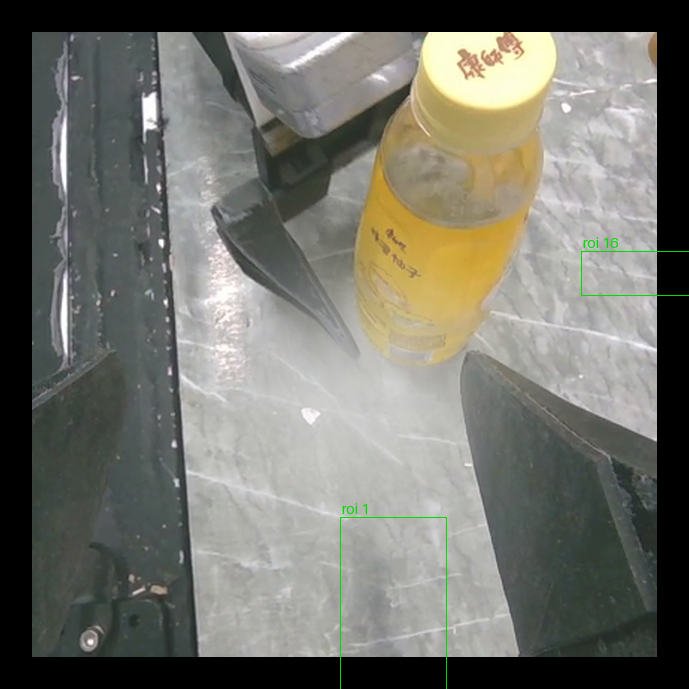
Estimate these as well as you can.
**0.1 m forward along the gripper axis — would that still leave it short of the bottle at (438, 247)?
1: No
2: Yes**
1: No

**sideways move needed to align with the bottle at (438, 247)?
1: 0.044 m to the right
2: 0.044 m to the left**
1: 0.044 m to the right

